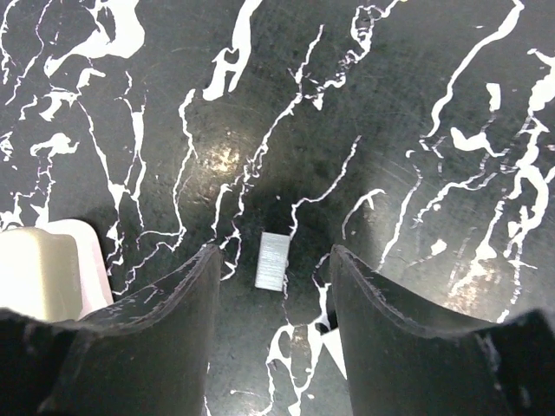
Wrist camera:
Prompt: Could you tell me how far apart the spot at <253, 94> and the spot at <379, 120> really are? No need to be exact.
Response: Roughly 56mm.

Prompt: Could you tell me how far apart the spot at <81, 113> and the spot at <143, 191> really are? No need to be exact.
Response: Roughly 45mm.

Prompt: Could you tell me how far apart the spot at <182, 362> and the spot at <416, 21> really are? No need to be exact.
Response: Roughly 153mm.

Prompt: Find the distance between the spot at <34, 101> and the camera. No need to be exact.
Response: Roughly 155mm.

